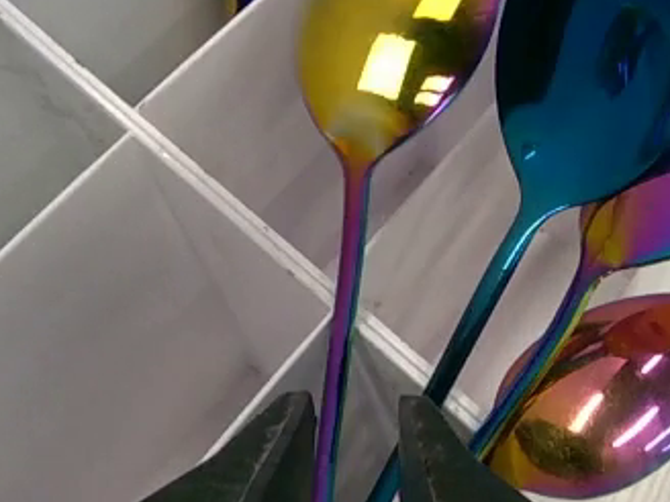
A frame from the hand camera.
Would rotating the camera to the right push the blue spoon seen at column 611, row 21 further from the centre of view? no
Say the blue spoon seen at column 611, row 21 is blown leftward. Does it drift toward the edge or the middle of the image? the middle
